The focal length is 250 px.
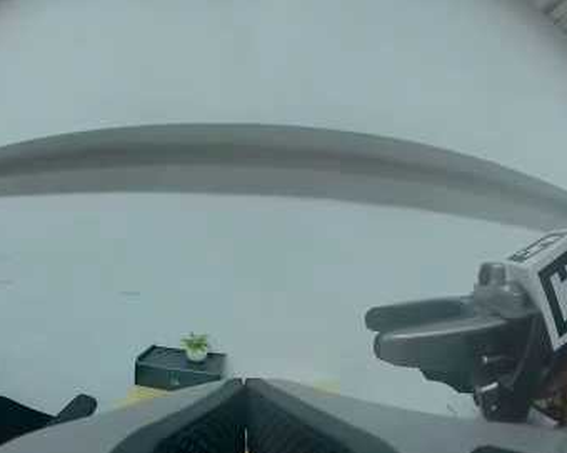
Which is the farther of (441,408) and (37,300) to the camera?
(441,408)

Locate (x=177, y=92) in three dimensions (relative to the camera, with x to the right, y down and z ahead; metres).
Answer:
(-0.299, -0.411, 0.676)

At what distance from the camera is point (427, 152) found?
78.8 centimetres

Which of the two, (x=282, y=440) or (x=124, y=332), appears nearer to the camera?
(x=282, y=440)

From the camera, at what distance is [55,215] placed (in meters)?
0.700

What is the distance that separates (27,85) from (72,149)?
1.236ft

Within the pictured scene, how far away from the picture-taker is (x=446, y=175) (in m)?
0.923

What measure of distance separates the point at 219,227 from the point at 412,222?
0.660m

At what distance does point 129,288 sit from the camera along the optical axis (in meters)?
0.696

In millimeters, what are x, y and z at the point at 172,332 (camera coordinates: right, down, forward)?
(-344, 332, 692)

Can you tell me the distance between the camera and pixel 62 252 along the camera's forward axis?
680 millimetres

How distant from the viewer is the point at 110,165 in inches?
30.00

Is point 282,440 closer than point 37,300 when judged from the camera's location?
Yes

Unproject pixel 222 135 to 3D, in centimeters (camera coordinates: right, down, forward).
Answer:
(-17.7, -28.1, 74.0)

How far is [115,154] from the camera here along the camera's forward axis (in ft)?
2.532

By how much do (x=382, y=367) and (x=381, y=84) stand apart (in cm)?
91.7

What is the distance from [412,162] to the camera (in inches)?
34.22

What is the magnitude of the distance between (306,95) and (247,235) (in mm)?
454

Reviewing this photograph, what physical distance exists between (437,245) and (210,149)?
33.79 inches

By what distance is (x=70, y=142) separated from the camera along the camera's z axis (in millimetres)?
657

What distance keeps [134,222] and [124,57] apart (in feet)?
1.911
